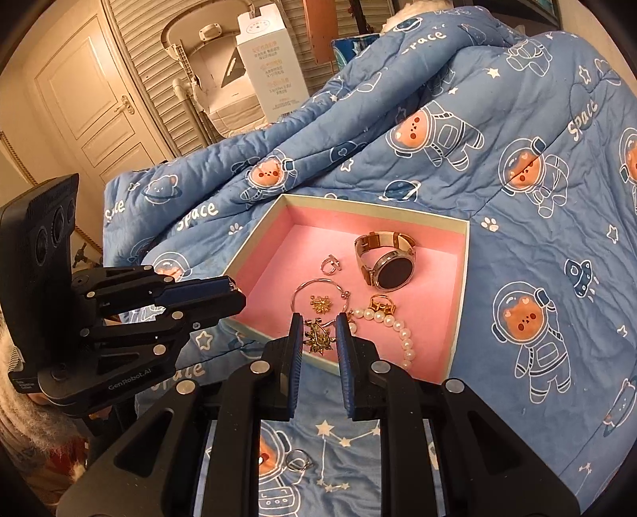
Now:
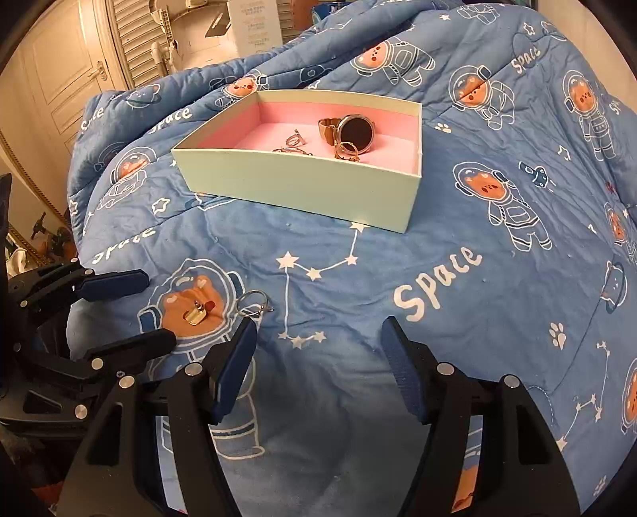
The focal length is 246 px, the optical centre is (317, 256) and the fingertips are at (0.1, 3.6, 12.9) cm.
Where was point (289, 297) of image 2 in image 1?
[325, 458]
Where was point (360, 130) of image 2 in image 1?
[400, 270]
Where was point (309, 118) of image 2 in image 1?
[344, 227]
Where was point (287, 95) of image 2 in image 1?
[318, 202]
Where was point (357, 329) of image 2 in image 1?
[373, 481]
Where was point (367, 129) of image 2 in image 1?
[407, 266]
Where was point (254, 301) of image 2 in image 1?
[298, 456]
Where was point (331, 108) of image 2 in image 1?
[367, 221]
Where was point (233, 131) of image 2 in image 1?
[263, 248]
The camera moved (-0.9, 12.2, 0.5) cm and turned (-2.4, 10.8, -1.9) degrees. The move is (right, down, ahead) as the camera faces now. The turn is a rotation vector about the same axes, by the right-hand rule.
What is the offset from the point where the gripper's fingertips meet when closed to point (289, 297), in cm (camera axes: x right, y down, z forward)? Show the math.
Same point in image 1: (325, 458)
Lens distortion: too large to triangulate
Depth ≈ 13.8 cm
Right of the camera = (x - centre x) × depth / focal length = (289 - 317) × 13.8 / 246 = -1.6 cm
Down from the camera = (y - centre y) × depth / focal length = (297 - 256) × 13.8 / 246 = 2.3 cm
Offset = (right, down, depth) - fingertips = (-1.6, 2.3, 13.8) - (0.1, 3.6, 12.9) = (-1.7, -1.3, 0.9) cm
If I closed now, would that point be between the fingertips? maybe
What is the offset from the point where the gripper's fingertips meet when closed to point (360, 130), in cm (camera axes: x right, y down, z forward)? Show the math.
Same point in image 1: (400, 270)
Lens distortion: too large to triangulate
Depth ≈ 20.7 cm
Right of the camera ≈ 4.0 cm
Down from the camera ≈ -11.9 cm
Offset = (right, down, depth) - fingertips = (4.0, -11.9, 20.7) - (0.1, 3.6, 12.9) = (3.9, -15.5, 7.8) cm
If I closed now, would that point be between the fingertips? no
